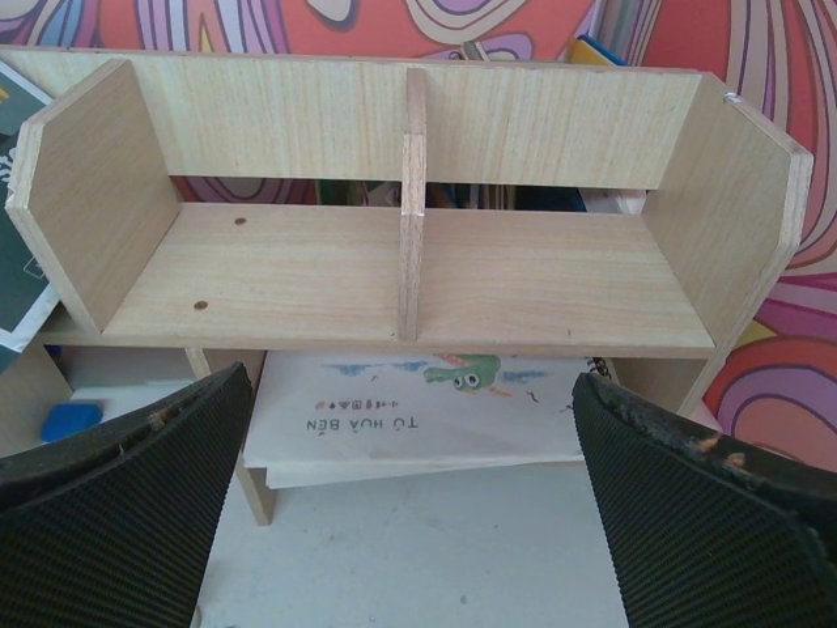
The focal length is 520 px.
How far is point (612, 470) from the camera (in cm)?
12.1
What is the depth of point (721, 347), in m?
0.308
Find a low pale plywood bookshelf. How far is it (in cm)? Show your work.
Position in the image: (655, 291)
Edges: (388, 351), (409, 62)
Apparent span = sqrt((409 - 388)^2 + (351 - 62)^2) = 290 px
Actual span ≈ 18.2 cm
Depth = focal length * actual span / apparent span = 520 * 18.2 / 290 = 32.6 cm
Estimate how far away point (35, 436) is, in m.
0.520
